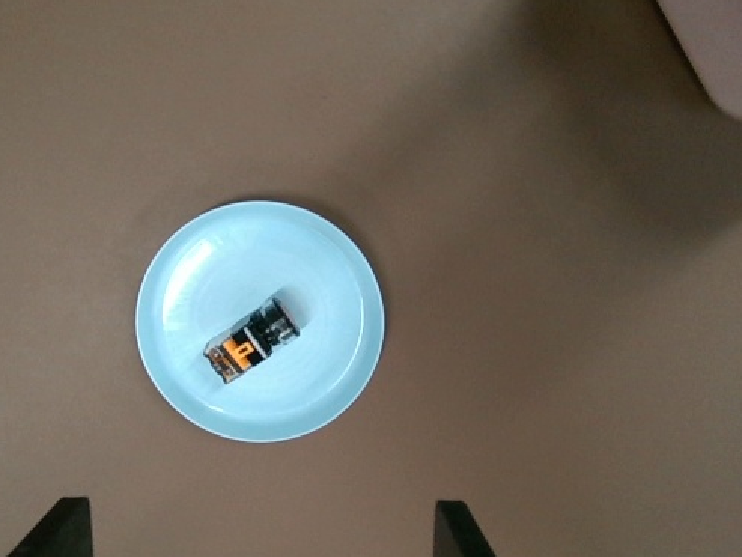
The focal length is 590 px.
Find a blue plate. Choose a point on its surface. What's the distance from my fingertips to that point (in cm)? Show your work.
Where the fingertips would meet: at (263, 532), depth ≈ 16.4 cm
Blue plate: at (243, 253), depth ≈ 43.4 cm
Forward = object depth - fingertip depth = 43.4 - 16.4 = 27.0 cm
Right of the fingertips ≈ -3.2 cm
Down from the fingertips ≈ -10.6 cm
Total distance = sqrt(forward^2 + right^2 + down^2) = sqrt(27.0^2 + (-3.2)^2 + (-10.6)^2) = 29.2 cm
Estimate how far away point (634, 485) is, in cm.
49.6
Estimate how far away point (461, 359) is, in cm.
46.6
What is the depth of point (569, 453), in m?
0.487
